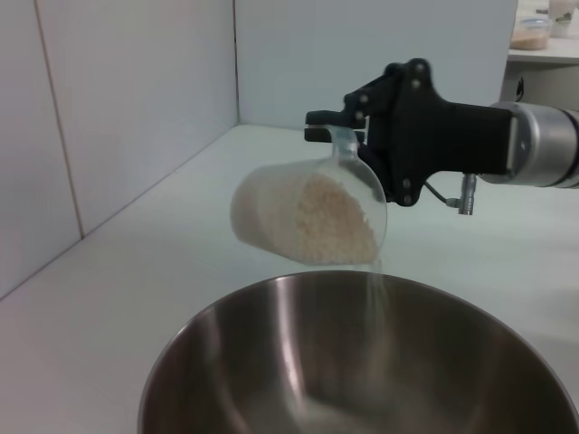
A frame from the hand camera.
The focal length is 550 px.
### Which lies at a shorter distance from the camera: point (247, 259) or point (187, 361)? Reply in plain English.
Point (187, 361) is closer.

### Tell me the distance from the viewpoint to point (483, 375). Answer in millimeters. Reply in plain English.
Approximately 349 millimeters.

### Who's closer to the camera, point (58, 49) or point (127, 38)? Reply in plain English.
Closer: point (58, 49)

